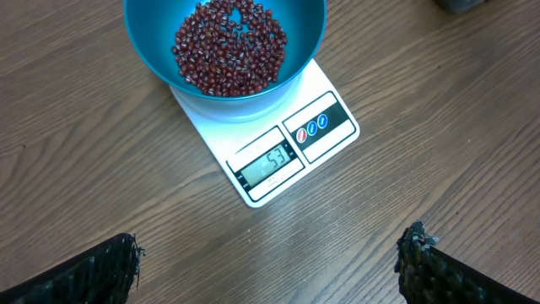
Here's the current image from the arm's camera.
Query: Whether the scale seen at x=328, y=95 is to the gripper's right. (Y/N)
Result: Y
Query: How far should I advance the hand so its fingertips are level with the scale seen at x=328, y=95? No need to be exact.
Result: Still 23 centimeters.
